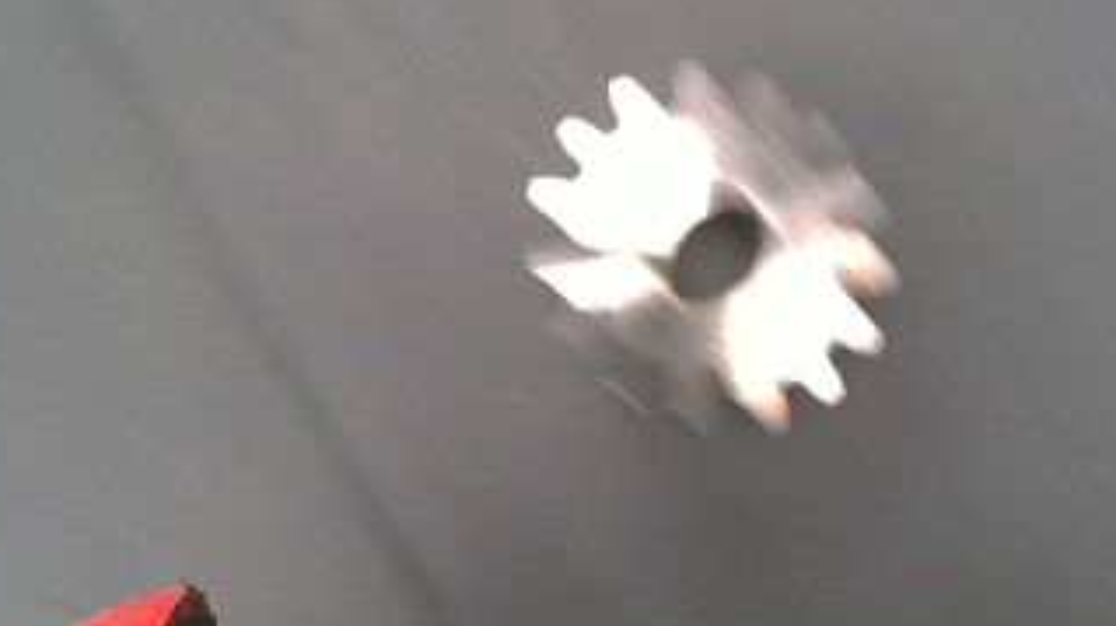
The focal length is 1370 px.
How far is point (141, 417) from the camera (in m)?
0.18
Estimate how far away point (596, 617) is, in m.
0.19
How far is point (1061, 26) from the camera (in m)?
0.19
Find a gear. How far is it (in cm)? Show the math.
Position in the image: (718, 218)
Opposite edges: (563, 120), (867, 356)
Size in the image = √((867 - 563)² + (356 - 120)²) = 385 px
Physical size ≈ 5.3 cm
Depth = focal length × physical size / size in the image = 1370 × 5.3 / 385 = 18.9 cm
